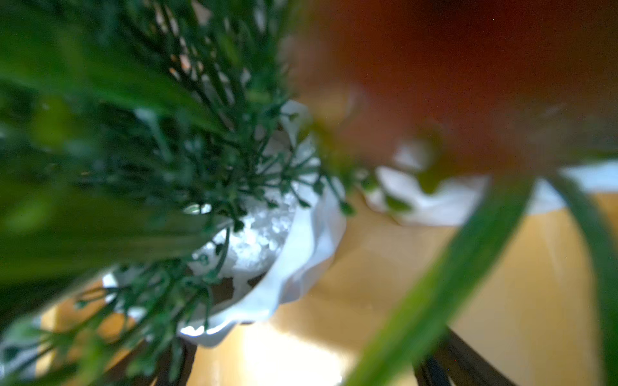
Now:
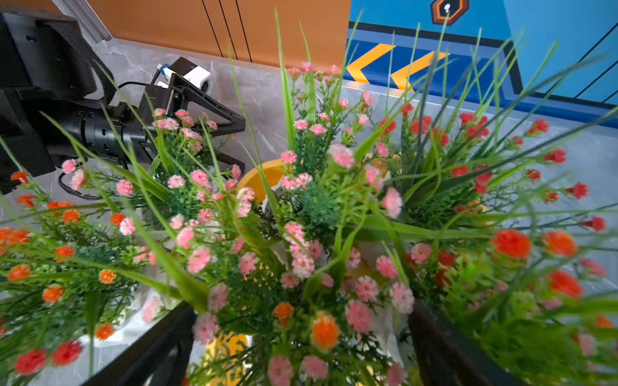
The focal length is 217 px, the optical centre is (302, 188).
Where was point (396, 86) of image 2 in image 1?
out of view
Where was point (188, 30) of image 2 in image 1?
out of view
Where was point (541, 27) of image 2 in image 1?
out of view
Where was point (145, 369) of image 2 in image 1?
on the gripper
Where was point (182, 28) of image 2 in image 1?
out of view
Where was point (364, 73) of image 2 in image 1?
out of view
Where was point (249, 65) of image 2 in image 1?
out of view
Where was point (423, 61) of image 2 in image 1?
out of view
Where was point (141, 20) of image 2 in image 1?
out of view
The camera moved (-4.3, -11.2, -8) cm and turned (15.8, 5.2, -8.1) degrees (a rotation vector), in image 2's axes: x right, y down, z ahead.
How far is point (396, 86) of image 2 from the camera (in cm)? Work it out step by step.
Same point in image 1: out of view, so can't triangulate
Estimated depth ≈ 41.5 cm
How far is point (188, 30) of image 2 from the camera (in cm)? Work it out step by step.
Same point in image 1: out of view, so can't triangulate
Estimated depth ≈ 47.4 cm
